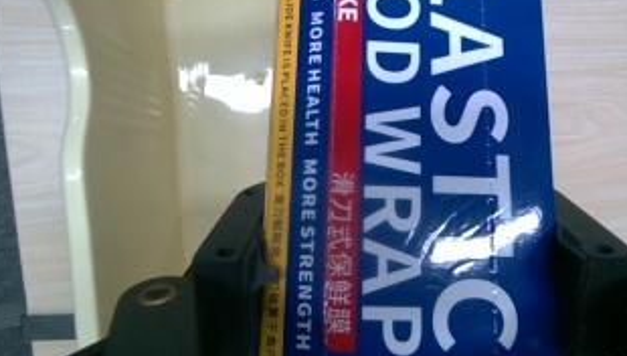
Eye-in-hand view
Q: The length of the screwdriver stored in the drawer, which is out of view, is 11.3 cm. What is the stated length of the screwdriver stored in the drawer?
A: The stated length of the screwdriver is 11.3 cm.
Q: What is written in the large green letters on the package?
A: The large letters on the package are white rather than green, and the visible part reads "ASTIC" and "OD WRAP".
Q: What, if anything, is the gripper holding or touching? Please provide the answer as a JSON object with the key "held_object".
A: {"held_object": "plastic food wrap box"}
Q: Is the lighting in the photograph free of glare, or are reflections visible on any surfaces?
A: Bright reflections are visible on the glossy surfaces in the photograph.
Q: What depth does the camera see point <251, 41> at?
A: It's roughly 0.360 m from the lens.
